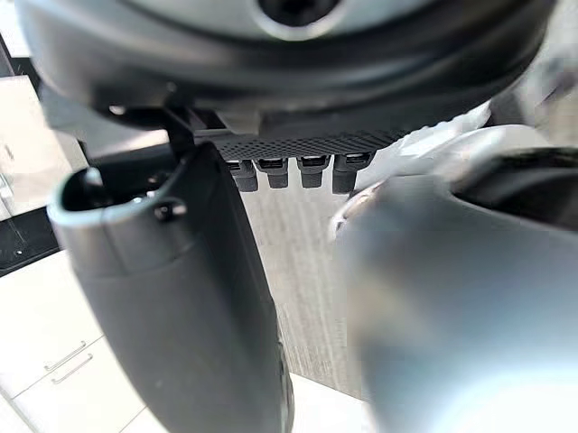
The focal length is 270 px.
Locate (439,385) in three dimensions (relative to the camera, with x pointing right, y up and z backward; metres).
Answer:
(0.043, -0.048, -0.080)

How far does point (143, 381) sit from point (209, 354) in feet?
0.04

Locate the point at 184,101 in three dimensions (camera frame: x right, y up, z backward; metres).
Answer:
(-0.020, 0.022, -0.048)

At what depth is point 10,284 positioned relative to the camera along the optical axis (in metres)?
0.86

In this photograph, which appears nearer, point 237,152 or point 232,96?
point 232,96

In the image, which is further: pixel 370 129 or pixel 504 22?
pixel 370 129

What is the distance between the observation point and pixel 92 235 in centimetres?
4.0

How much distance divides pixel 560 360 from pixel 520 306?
0.75 inches

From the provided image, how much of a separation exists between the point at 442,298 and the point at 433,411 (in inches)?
1.51

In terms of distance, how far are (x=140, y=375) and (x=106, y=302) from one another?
0.061 ft

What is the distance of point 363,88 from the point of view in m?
0.05

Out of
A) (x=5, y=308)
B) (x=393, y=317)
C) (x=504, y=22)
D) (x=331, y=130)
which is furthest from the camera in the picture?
(x=5, y=308)

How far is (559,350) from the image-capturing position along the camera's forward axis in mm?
73

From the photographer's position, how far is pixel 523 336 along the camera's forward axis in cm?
7.9

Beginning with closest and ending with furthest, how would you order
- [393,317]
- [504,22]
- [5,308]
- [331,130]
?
[504,22], [331,130], [393,317], [5,308]

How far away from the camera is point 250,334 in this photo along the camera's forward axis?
0.204ft

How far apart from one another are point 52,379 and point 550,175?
4.662ft

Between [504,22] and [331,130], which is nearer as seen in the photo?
[504,22]

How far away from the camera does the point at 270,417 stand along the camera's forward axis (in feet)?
0.23

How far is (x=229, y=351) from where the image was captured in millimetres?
58

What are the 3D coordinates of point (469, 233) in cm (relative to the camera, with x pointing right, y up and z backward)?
(8.0, -0.5, -12.3)

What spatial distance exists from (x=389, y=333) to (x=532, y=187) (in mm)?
119

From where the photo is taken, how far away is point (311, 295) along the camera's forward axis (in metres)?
1.04
